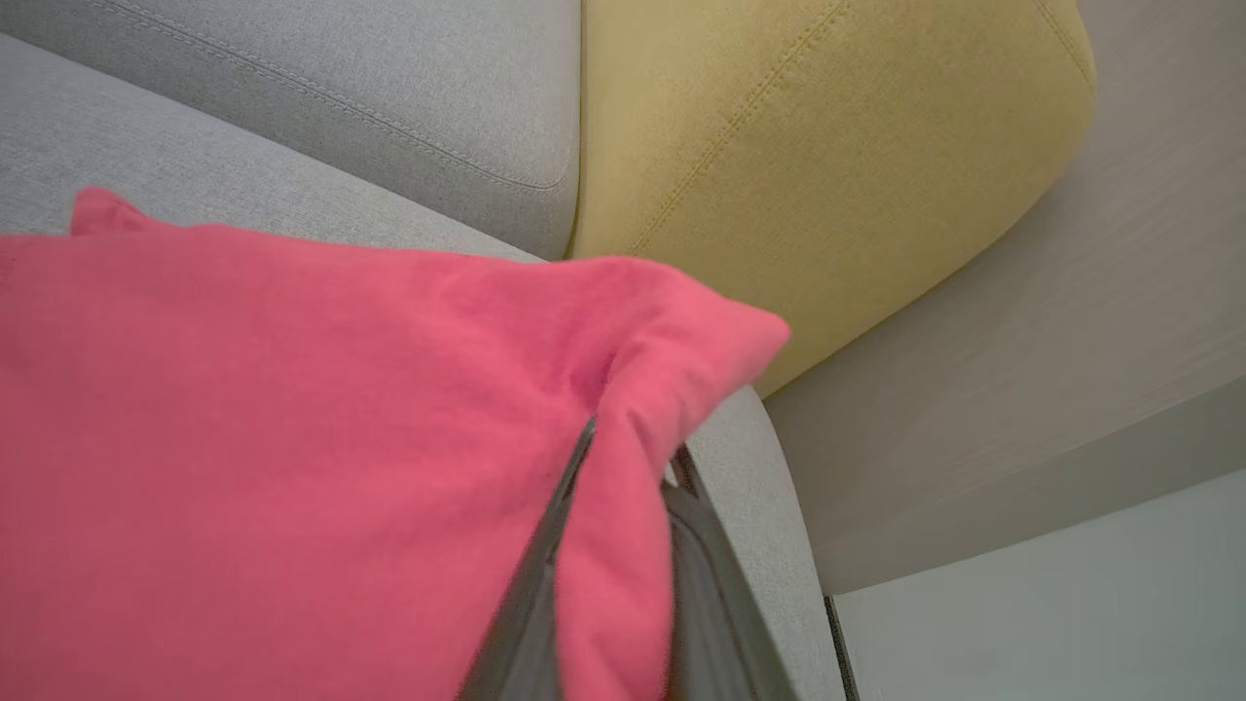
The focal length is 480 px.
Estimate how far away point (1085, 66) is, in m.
0.325
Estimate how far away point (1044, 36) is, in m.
0.303
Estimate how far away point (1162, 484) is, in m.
0.356
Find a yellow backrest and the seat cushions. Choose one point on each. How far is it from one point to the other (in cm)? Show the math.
Yellow backrest: at (797, 145), depth ≈ 33.9 cm
Seat cushions: at (390, 87), depth ≈ 37.5 cm
Difference across the image ≈ 31.5 cm
Depth difference = 37.5 − 33.9 = 3.6 cm
Straight-line distance = √(difference across the image² + depth difference²) = √(31.5² + 3.6²) = 31.7 cm
